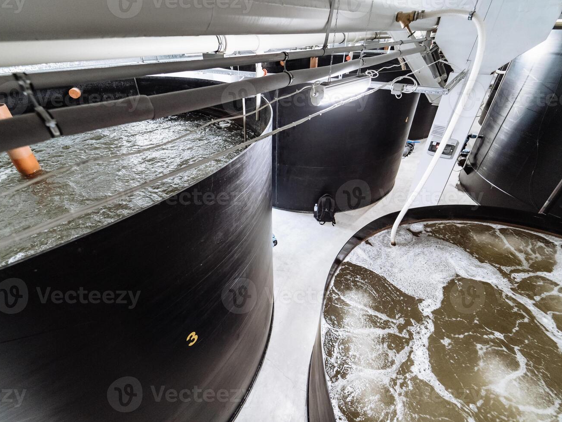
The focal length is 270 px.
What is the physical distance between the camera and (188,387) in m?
1.78

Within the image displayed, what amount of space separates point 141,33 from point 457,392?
79.4 inches

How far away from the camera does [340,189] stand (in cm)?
526

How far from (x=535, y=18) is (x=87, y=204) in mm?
3686

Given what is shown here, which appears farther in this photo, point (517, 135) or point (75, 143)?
point (517, 135)

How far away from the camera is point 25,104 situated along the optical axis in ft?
8.58

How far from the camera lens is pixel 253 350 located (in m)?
2.72

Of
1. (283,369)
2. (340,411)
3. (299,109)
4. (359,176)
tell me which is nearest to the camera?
(340,411)

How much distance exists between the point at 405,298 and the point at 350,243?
58cm

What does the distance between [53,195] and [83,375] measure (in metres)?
1.03

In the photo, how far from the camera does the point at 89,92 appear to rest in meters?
3.08

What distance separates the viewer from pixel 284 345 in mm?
3230

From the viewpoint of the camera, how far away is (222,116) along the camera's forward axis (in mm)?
3151

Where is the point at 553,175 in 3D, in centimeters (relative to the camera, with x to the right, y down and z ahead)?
(391, -50, 411)

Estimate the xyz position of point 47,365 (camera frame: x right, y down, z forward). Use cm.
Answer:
(-91, 60, 102)

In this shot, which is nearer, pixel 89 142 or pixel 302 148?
pixel 89 142

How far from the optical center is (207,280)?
1.60 m

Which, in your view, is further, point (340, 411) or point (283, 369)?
point (283, 369)

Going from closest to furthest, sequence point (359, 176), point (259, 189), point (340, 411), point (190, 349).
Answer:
point (340, 411) → point (190, 349) → point (259, 189) → point (359, 176)

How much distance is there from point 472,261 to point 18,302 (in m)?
2.66

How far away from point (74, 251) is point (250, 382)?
2.54 metres

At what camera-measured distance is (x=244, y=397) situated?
8.91 ft

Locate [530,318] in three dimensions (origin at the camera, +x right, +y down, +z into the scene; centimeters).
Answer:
(155, 67, 177)
